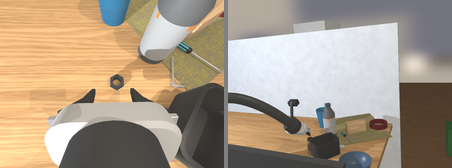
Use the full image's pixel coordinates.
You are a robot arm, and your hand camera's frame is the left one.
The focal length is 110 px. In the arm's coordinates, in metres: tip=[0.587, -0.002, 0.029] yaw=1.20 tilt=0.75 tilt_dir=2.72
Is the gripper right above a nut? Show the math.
Nut: at (117, 78)
Where the gripper would land if lowered vertically: (112, 95)
Error right in the image ~ 0.011 m
Error up in the image ~ 0.032 m
Image right, in the arm's axes = (cos(yaw), sin(yaw)) = (cos(1.20), sin(1.20)) = (0.362, 0.932)
Image up, in the arm's axes = (-sin(yaw), cos(yaw)) = (-0.932, 0.362)
Move = error right * image right + error up * image up = 0.011 * (0.362, 0.932) + 0.032 * (-0.932, 0.362) = (-0.026, 0.022) m
New position = tip + move = (0.587, -0.002) + (-0.026, 0.022) = (0.561, 0.020) m
Length of the move = sqrt((-0.026)**2 + 0.022**2) = 0.034 m
Lined up (within 0.02 m)? 0.034 >= 0.02, so no
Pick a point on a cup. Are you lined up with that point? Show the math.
Cup: at (113, 6)
Where the gripper would land if lowered vertically: (112, 95)
Error right in the image ~ 0.004 m
Error up in the image ~ 0.163 m
Image right, in the arm's axes = (cos(yaw), sin(yaw)) = (cos(1.20), sin(1.20)) = (0.362, 0.932)
Image up, in the arm's axes = (-sin(yaw), cos(yaw)) = (-0.932, 0.362)
Move = error right * image right + error up * image up = 0.004 * (0.362, 0.932) + 0.163 * (-0.932, 0.362) = (-0.150, 0.063) m
New position = tip + move = (0.587, -0.002) + (-0.150, 0.063) = (0.437, 0.061) m
Length of the move = sqrt((-0.150)**2 + 0.063**2) = 0.163 m
Lined up (within 0.02 m)? 0.163 >= 0.02, so no
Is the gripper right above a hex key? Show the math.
Hex key: at (172, 75)
Where the gripper would land if lowered vertically: (112, 95)
Error right in the image ~ 0.126 m
Error up in the image ~ 0.038 m
Image right, in the arm's axes = (cos(yaw), sin(yaw)) = (cos(1.20), sin(1.20)) = (0.362, 0.932)
Image up, in the arm's axes = (-sin(yaw), cos(yaw)) = (-0.932, 0.362)
Move = error right * image right + error up * image up = 0.126 * (0.362, 0.932) + 0.038 * (-0.932, 0.362) = (0.010, 0.131) m
New position = tip + move = (0.587, -0.002) + (0.010, 0.131) = (0.597, 0.129) m
Length of the move = sqrt(0.010**2 + 0.131**2) = 0.131 m
Lined up (within 0.02 m)? 0.131 >= 0.02, so no
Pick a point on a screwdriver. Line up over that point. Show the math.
Screwdriver: at (189, 51)
Where the gripper would land if lowered vertically: (112, 95)
Error right in the image ~ 0.171 m
Error up in the image ~ 0.093 m
Image right, in the arm's axes = (cos(yaw), sin(yaw)) = (cos(1.20), sin(1.20)) = (0.362, 0.932)
Image up, in the arm's axes = (-sin(yaw), cos(yaw)) = (-0.932, 0.362)
Move = error right * image right + error up * image up = 0.171 * (0.362, 0.932) + 0.093 * (-0.932, 0.362) = (-0.025, 0.193) m
New position = tip + move = (0.587, -0.002) + (-0.025, 0.193) = (0.562, 0.191) m
Length of the move = sqrt((-0.025)**2 + 0.193**2) = 0.195 m
Lined up before moving (within 0.02 m)? 0.195 >= 0.02, so no
